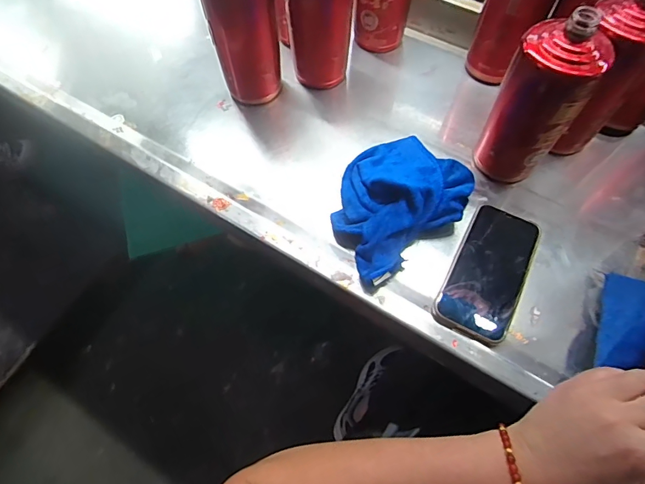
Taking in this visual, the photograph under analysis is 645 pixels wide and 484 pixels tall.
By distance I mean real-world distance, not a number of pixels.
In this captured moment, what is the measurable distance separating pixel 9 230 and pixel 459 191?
132.1 centimetres

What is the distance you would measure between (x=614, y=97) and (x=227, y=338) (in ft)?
3.341

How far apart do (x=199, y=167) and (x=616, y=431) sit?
498 mm

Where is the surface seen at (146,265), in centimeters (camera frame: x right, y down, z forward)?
(-52.3, 6.9, 125.5)

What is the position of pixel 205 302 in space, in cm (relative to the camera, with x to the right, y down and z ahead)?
(-33.4, 17.3, 121.2)

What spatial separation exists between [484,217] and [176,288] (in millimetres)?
973

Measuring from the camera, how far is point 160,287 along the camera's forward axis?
1238 mm

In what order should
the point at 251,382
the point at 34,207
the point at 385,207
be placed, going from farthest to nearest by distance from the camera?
the point at 34,207, the point at 251,382, the point at 385,207

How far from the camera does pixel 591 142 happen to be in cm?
55.2

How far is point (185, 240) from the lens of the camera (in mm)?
822

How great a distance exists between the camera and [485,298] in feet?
1.446

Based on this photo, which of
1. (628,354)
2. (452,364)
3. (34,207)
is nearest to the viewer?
(628,354)

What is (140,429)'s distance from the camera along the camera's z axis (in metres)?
1.052

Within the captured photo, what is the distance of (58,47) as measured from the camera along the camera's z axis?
112.3 cm

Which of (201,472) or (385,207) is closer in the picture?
(385,207)

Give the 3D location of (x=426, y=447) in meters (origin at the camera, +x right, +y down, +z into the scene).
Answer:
(0.084, 0.167, 0.344)

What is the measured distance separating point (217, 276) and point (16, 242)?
59.2 cm

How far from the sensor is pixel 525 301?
45.1 centimetres

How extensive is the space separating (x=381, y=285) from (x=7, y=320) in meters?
1.117

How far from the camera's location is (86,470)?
1024 mm

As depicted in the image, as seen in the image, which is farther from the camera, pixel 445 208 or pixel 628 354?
pixel 445 208

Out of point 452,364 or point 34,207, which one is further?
point 34,207

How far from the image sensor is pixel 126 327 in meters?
1.179
